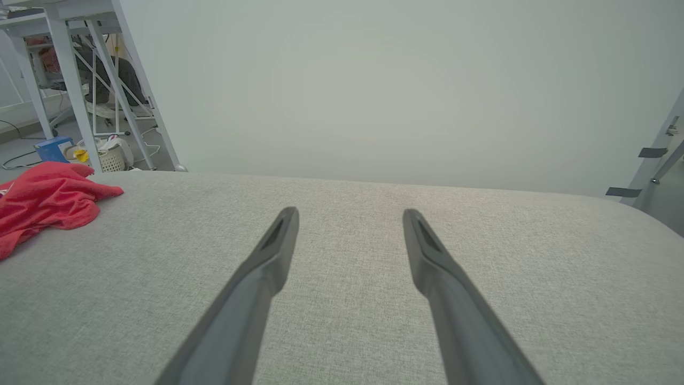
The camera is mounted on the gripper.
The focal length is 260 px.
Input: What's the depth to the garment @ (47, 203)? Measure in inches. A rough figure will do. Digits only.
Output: 13
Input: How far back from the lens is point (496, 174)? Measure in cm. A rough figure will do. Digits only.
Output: 54
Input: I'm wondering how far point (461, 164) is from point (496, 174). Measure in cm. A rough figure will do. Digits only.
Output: 7
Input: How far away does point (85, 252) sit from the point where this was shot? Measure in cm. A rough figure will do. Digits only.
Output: 29
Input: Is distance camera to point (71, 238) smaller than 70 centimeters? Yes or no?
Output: Yes
